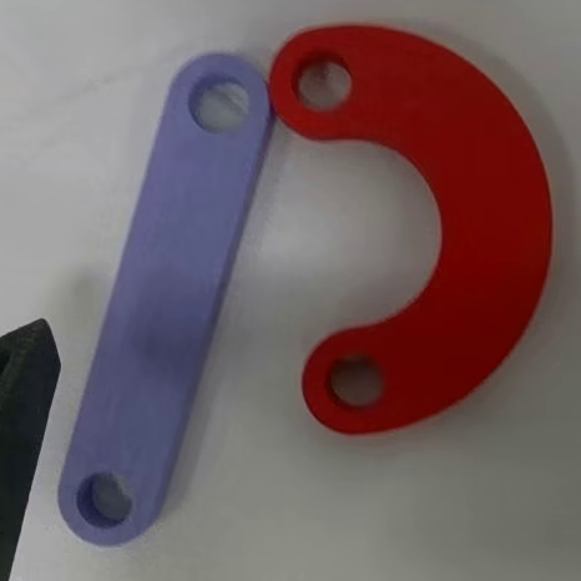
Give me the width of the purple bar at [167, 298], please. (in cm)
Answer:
1.9 cm.
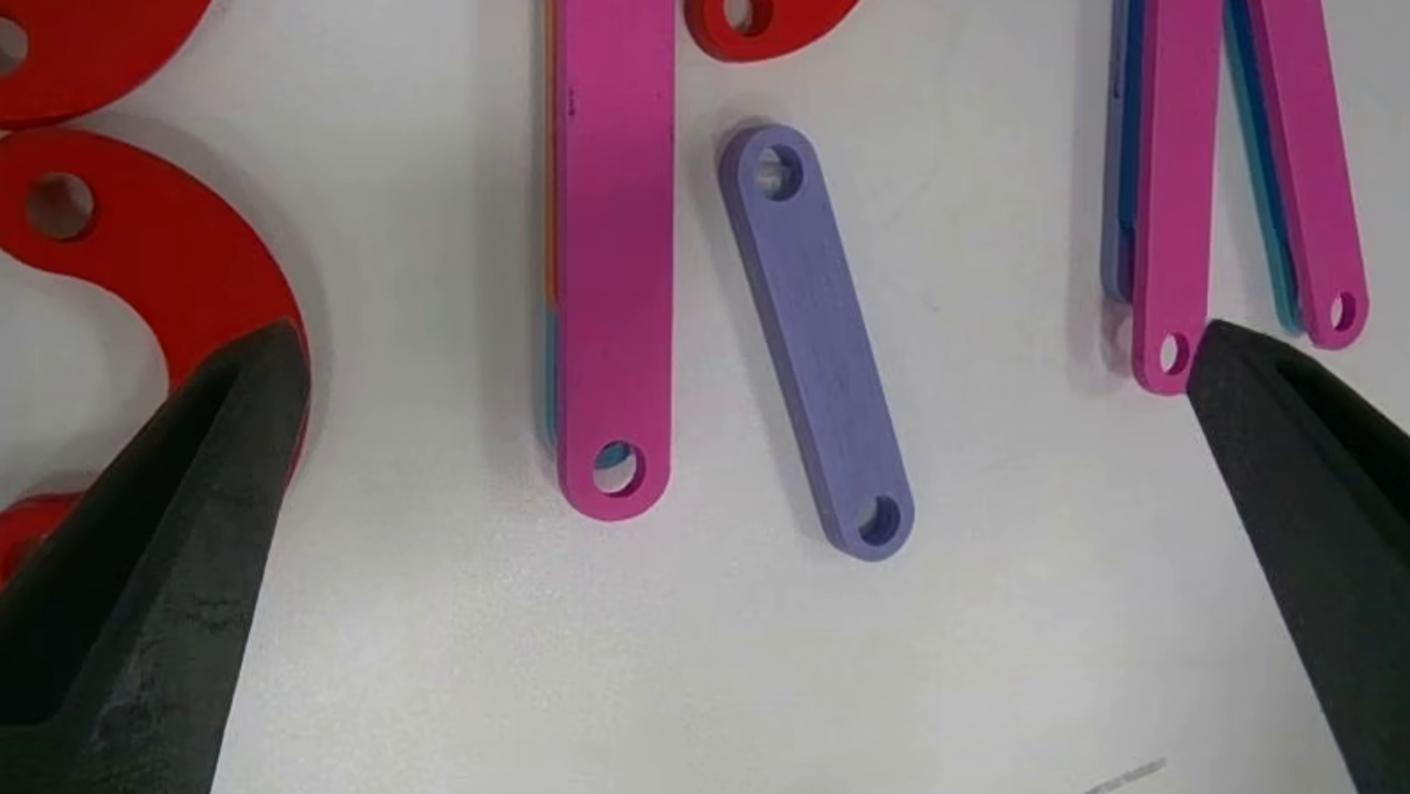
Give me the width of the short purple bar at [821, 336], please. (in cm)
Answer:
2.0 cm.
